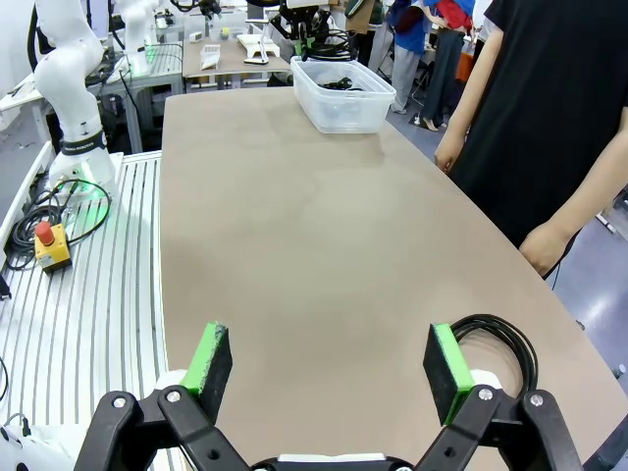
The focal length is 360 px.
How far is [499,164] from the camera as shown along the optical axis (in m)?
0.72

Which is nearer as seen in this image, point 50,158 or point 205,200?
point 205,200

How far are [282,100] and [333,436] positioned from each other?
0.91 m

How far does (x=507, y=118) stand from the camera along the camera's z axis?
0.67 metres

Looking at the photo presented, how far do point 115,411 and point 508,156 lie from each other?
2.691ft

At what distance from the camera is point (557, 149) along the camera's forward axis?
58.4cm

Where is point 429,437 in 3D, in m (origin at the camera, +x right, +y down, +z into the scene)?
(0.125, 0.212, 0.338)

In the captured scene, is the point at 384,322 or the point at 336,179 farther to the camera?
the point at 336,179

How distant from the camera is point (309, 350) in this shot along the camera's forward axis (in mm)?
410

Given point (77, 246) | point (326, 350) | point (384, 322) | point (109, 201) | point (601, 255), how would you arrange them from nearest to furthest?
1. point (326, 350)
2. point (384, 322)
3. point (77, 246)
4. point (109, 201)
5. point (601, 255)

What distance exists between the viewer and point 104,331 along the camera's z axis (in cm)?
54.3

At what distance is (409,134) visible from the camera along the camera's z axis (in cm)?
300.6

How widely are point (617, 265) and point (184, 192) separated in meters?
2.93

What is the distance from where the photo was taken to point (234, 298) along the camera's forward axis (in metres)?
0.46

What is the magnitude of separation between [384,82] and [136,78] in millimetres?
1421

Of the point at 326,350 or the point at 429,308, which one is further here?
the point at 429,308

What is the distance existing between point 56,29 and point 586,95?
1089 mm

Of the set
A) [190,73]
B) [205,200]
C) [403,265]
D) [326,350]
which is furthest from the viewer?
[190,73]

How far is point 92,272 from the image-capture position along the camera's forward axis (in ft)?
2.08

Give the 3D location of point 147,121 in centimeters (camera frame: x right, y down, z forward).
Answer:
(-115.7, -85.0, 215.8)

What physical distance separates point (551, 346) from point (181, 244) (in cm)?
58.4

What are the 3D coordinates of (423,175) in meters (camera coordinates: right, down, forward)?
(0.236, -0.152, 0.742)

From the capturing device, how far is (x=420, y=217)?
0.62m
